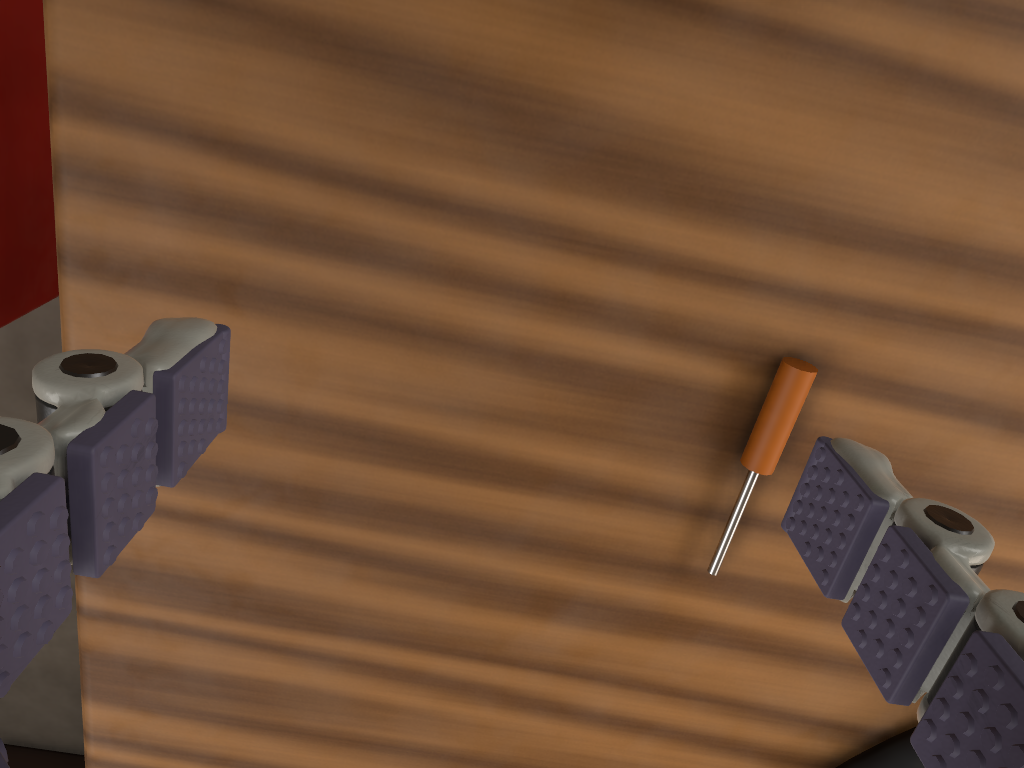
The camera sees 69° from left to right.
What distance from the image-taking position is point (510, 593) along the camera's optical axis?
443 millimetres

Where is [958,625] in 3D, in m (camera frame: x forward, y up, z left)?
(0.110, -0.036, -0.066)

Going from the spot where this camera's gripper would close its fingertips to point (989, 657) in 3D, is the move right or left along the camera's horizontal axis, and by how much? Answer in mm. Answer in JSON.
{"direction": "right", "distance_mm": 60}

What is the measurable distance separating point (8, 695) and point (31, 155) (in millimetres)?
1132

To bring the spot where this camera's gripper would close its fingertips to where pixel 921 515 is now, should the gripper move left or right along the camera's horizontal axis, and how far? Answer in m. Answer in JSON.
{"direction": "right", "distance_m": 0.067}

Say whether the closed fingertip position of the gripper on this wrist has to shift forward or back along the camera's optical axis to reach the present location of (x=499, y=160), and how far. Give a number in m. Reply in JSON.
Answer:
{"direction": "forward", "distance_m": 0.189}

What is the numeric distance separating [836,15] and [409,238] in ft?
0.684

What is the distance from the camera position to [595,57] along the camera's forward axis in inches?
12.61

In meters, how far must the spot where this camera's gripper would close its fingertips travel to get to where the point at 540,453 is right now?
0.255

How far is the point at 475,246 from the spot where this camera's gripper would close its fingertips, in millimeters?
220

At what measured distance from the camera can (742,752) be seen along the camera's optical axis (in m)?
0.497

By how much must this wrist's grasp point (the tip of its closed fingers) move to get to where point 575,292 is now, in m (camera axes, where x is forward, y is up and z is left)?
(0.215, 0.054, -0.029)

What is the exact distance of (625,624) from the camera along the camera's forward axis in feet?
1.482

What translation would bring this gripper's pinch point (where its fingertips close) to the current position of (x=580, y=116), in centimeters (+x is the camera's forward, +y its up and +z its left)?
(18.1, 12.8, -2.8)

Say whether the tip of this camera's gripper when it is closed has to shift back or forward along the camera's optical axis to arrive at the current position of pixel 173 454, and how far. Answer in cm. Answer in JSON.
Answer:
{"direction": "back", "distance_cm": 2.5}

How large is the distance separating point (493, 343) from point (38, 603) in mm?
293

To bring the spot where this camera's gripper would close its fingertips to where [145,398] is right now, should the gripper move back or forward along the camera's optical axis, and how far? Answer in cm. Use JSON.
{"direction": "back", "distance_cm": 3.9}

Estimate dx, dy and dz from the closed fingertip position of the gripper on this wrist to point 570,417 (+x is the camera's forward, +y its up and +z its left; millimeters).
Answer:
(244, -8, -29)

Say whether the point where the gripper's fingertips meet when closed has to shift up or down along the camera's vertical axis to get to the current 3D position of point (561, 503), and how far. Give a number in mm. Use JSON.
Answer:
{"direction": "down", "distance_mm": 58}

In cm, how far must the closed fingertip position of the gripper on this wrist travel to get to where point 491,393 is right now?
23.9
